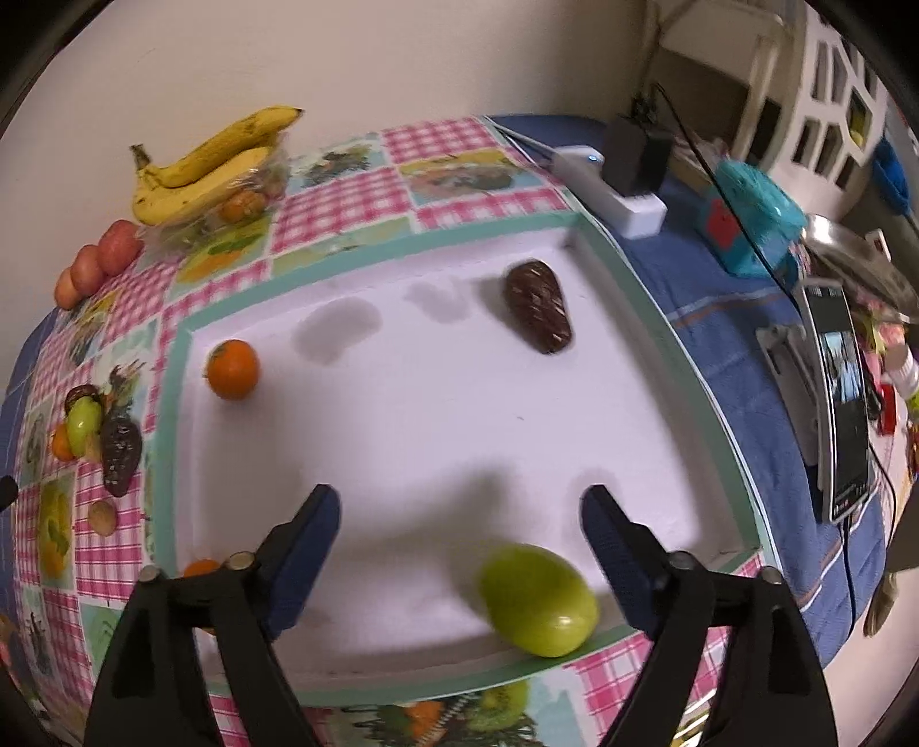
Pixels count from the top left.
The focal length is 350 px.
What is the depth value of the white tray at (178, 438)? Reply in plain English.
The distance between the lens and the white tray at (178, 438) is 6.7 in.
What is the depth value of the orange at (232, 368)? Reply in plain English.
The distance between the lens and the orange at (232, 368) is 6.7 in.
What is the depth value of the dark fruit at (538, 305)? Reply in plain English.
The distance between the lens and the dark fruit at (538, 305) is 7.1 in.
What is the depth value of the green fruit at (538, 600)? Reply in plain English.
The distance between the lens and the green fruit at (538, 600) is 4.2 in.
What is the depth value of the power strip at (610, 190)? Reply in plain English.
The distance between the lens and the power strip at (610, 190) is 9.4 in.
longest dimension the dark fruit at (538, 305)
Reply in plain English.
The object referred to as the dark fruit at (538, 305) is roughly 2.1 in long.
Please estimate how far the dark fruit at (538, 305) lies from the green fruit at (538, 600). Reply in plain English.
Measured point to point, the dark fruit at (538, 305) and the green fruit at (538, 600) are 5.6 in apart.
Find the real distance, not the image one, between the white tray at (178, 438) and the orange at (232, 368). Reply in plain English.
The segment joining the white tray at (178, 438) and the orange at (232, 368) has a length of 2.5 in.
